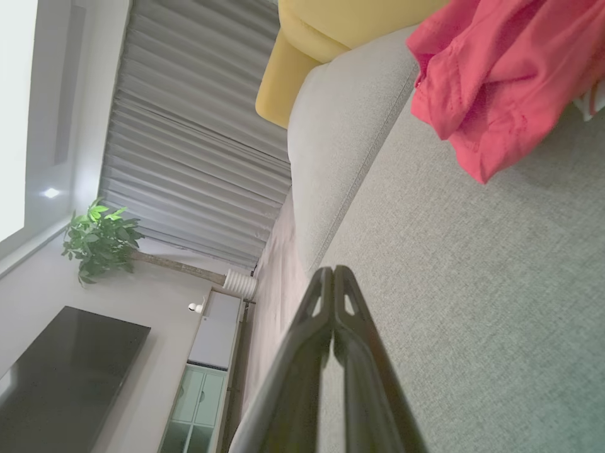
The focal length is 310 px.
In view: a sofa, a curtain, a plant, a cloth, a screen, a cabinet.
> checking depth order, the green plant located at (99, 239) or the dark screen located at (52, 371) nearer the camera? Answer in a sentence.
Comparing the green plant located at (99, 239) with the dark screen located at (52, 371), the nearer to the camera is the dark screen.
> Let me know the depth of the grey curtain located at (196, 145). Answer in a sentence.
The grey curtain located at (196, 145) is at a depth of 3.75 m.
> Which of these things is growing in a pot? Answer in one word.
Plant
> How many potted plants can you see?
Just one
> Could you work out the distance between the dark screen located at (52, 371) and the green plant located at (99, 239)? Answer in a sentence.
A string stretched from the dark screen located at (52, 371) to the green plant located at (99, 239) would measure 1.44 m.
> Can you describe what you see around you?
I'm in a room that looks tilted from my viewpoint, with a grey fabric sofa close to me and a crumpled pinkish-red cloth lying on it. Something yellow and padded rests at the top of the sofa. Further back there are grey curtains, a potted plant, a dark screen on a pale wall and a low cabinet.
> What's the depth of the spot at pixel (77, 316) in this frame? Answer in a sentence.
The scene depth at the spot at pixel (77, 316) is 2.68 m.
